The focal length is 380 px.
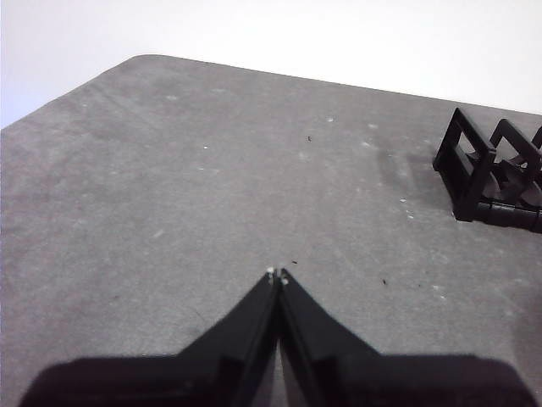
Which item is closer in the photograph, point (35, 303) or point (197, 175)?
point (35, 303)

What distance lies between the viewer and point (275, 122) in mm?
538

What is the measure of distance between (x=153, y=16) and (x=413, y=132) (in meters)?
0.51

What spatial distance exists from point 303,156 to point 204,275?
226mm

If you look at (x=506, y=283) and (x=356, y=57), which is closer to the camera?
(x=506, y=283)

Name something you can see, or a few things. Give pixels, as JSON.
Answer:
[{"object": "rack", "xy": [491, 170]}]

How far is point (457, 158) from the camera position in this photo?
1.400 feet

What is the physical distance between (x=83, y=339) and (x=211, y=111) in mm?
377

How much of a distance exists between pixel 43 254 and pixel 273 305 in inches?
9.61

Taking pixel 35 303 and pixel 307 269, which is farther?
pixel 307 269

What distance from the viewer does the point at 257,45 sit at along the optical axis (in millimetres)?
720

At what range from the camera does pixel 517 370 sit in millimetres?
251

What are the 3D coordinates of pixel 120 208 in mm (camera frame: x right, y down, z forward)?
(-138, 4, 340)

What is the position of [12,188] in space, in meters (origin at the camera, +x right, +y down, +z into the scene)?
(-0.237, -0.014, 0.346)

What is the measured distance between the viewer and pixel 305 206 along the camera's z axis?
14.81 inches

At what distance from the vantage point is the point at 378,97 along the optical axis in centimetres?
68.5

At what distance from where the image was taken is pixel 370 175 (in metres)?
0.45

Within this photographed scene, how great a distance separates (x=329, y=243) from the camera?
334 millimetres
